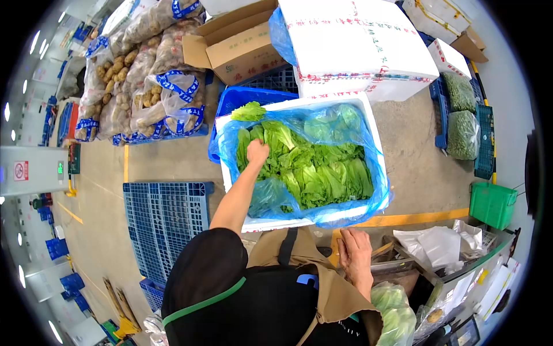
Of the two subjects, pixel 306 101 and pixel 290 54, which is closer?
pixel 290 54

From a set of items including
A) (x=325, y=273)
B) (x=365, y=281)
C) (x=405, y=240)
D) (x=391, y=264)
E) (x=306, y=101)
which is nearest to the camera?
(x=325, y=273)

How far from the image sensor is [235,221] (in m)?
0.395

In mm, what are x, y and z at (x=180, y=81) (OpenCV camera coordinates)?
(-561, -594, 909)

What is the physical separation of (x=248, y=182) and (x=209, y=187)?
88.7 centimetres

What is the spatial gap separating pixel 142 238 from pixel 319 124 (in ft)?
6.185

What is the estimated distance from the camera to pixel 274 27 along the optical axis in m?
0.473

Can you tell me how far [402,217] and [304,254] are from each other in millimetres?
1226

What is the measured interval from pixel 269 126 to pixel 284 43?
1.061 feet

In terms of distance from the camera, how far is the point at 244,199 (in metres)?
0.448

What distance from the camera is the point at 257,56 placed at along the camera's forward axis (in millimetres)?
874

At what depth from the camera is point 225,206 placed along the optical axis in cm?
40.3

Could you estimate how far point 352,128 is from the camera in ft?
1.915

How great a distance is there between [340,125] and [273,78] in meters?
0.756

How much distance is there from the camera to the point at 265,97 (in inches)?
38.67

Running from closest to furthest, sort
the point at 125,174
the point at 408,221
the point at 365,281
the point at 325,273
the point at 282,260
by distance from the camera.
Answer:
1. the point at 325,273
2. the point at 365,281
3. the point at 282,260
4. the point at 408,221
5. the point at 125,174

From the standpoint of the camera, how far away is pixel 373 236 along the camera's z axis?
3.894 ft

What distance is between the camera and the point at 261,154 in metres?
0.556

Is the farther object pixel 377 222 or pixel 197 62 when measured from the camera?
pixel 377 222

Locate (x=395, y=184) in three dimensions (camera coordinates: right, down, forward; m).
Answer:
(1.036, 0.079, 1.183)

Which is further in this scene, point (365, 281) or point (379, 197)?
point (379, 197)

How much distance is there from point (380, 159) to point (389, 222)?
0.938 metres

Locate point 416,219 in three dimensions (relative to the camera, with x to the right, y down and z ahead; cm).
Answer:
(127.1, 38.2, 109.4)
